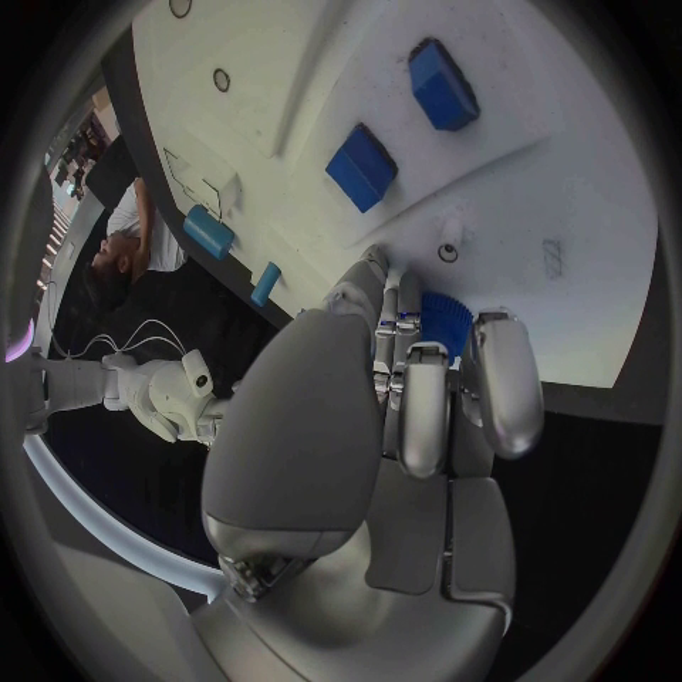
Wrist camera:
How far back from the lens is the spot at pixel (365, 206)? Report lengths in cm. Reply in plain English.
It's roughly 6.8 centimeters from the lens.
Quick one: the spot at pixel (193, 198) nearer the lens than the spot at pixel (471, 297)?
No
The spot at pixel (506, 247) closer than the spot at pixel (301, 179)?
Yes
Find the distance between the spot at pixel (284, 205) and the camera. Report lengths in cm. Reply in plain English.
Around 12.4 centimeters.
What depth does the camera see the spot at pixel (404, 250) at? Report lengths in cm. Reply in plain English.
Approximately 10.7 centimeters.
